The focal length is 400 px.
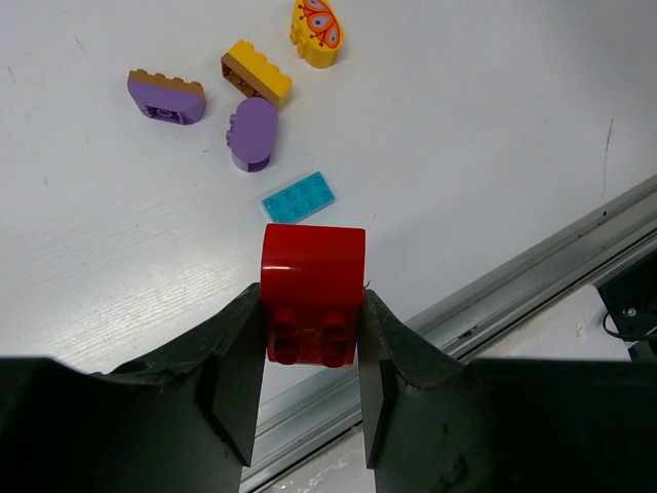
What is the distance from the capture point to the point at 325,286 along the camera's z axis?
12.6 cm

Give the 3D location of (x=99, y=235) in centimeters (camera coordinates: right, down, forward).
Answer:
(-20.7, -1.3, 36.0)

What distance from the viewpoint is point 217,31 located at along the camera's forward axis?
401 mm

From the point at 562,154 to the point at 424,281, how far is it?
23.1 centimetres

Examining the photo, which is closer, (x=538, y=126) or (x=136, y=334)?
(x=136, y=334)

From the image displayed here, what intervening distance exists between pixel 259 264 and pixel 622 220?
1.437 feet

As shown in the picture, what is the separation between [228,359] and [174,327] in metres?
0.307

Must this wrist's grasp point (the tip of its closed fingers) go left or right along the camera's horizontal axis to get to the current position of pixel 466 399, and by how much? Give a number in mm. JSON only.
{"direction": "right", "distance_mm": 19}

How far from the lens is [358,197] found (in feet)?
1.354

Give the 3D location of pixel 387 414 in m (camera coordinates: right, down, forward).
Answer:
(0.010, 0.027, 0.065)

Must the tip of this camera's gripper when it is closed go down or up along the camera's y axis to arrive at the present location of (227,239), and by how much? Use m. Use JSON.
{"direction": "up", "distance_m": 0.027}

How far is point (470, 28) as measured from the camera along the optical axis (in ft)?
1.510

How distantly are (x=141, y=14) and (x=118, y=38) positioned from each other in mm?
33

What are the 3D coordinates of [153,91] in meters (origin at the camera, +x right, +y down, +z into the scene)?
(-0.154, -0.140, 0.353)

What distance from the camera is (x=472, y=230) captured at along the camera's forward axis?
0.435 meters

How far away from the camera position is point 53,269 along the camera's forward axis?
35.0 centimetres

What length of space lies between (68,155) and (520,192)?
0.462 m

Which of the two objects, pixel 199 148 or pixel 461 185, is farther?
pixel 461 185

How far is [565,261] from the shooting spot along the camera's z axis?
1.523 ft

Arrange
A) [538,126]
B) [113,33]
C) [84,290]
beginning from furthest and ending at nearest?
[538,126] → [113,33] → [84,290]

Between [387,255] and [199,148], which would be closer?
[199,148]

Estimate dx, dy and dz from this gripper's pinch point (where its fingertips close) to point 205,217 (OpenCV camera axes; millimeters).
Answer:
(-110, -48, 231)

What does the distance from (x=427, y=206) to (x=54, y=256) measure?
1.173 feet

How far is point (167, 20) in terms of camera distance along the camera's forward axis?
392mm

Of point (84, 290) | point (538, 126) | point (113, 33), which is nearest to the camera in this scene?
point (84, 290)

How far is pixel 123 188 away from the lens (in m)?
0.369

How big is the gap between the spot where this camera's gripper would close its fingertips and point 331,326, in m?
0.023
